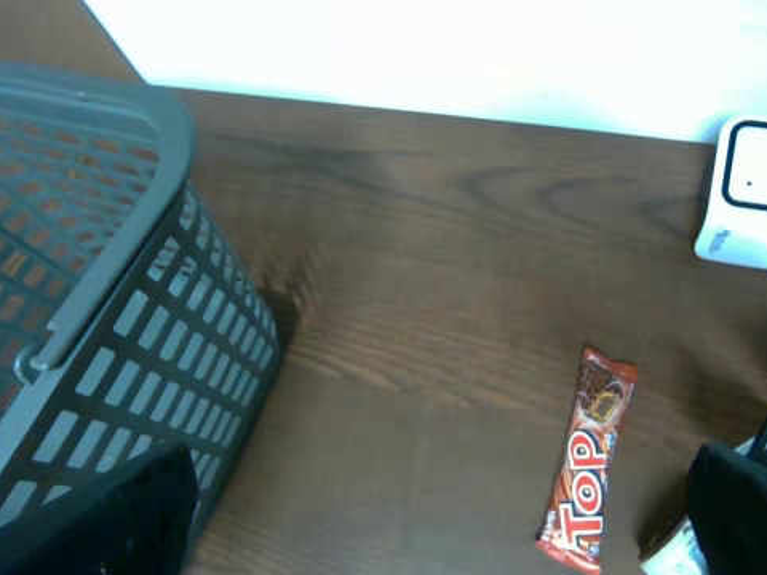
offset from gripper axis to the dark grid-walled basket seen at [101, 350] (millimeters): 180 left, 79 down
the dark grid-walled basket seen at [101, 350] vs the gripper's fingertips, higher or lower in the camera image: higher
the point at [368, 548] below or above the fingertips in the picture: below
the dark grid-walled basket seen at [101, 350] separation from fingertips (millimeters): 255
